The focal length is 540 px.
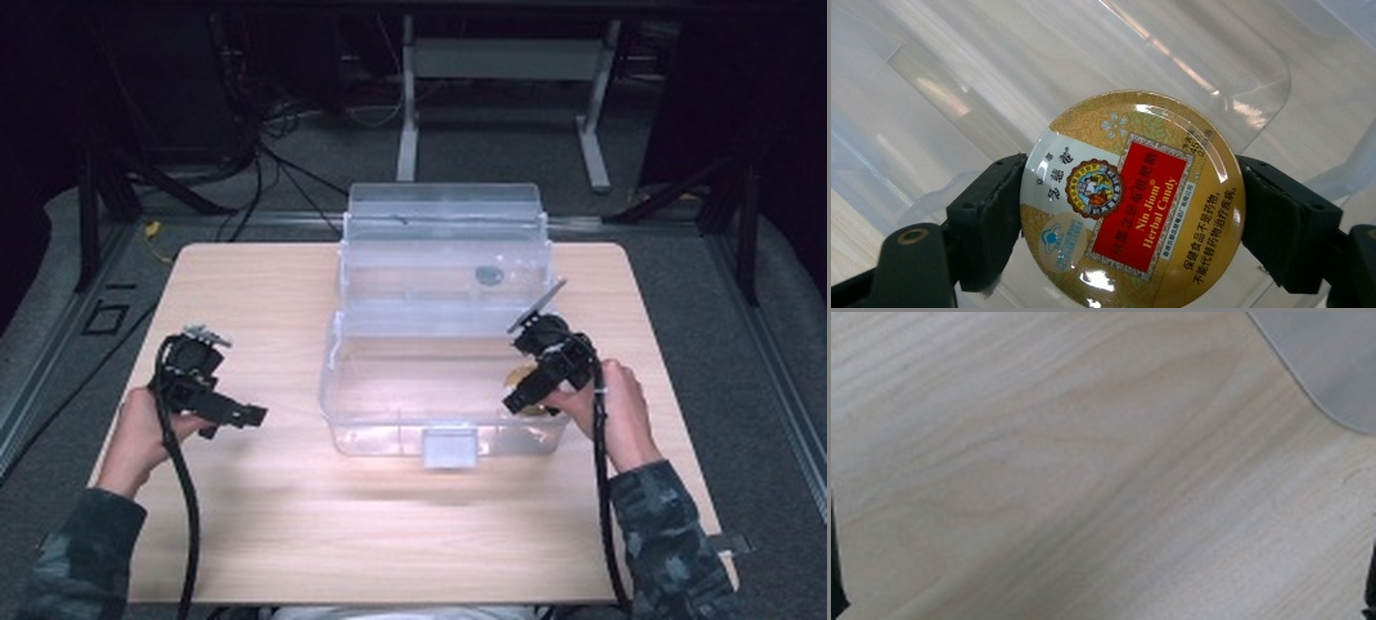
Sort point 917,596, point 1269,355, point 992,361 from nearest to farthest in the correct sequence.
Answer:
1. point 917,596
2. point 992,361
3. point 1269,355

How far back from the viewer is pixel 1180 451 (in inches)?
7.45

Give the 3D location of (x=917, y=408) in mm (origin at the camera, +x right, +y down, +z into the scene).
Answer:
(-61, -19, 173)

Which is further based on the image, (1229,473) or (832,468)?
(1229,473)

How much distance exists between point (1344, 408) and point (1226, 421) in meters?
0.046

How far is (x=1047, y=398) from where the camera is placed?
0.600 ft

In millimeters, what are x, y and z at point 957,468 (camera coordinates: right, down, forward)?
(-47, 1, 172)

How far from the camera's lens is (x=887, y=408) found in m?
0.171

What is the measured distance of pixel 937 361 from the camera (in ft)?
0.582

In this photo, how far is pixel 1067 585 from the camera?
172mm

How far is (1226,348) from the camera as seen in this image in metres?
0.201

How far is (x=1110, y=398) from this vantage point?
7.39 inches

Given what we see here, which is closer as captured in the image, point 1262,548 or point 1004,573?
point 1004,573

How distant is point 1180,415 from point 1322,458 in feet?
0.177

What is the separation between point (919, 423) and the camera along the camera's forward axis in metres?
0.172

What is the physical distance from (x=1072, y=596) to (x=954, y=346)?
0.300 ft

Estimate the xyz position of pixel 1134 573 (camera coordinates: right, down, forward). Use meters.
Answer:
(0.010, 0.035, 0.177)

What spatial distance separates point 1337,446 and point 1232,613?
72 mm

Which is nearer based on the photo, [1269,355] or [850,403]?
[850,403]

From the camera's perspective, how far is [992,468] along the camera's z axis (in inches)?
6.85

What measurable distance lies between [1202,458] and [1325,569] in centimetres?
5.6

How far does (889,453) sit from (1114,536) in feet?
0.253

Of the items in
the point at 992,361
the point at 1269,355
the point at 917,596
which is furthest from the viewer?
the point at 1269,355
